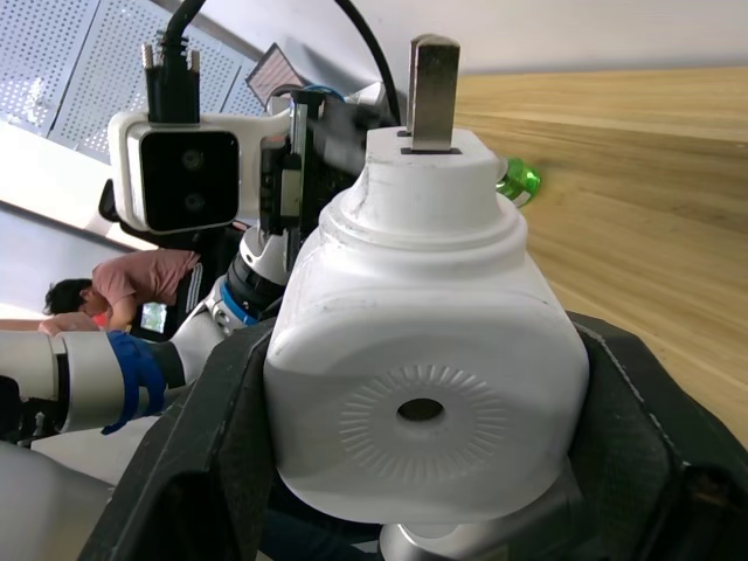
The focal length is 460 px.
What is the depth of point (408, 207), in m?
0.072
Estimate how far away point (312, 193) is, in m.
0.192
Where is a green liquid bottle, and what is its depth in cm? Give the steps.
Location: (518, 186)
Edge pixels: (506, 173), (535, 195)
Span in the image = √((535 - 506)² + (195 - 173)²) = 36 px
Physical span ≈ 3.6 cm
Distance from the camera = focal length × physical span / span in the image = 460 × 3.6 / 36 = 46.0 cm
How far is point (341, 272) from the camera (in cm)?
7.6
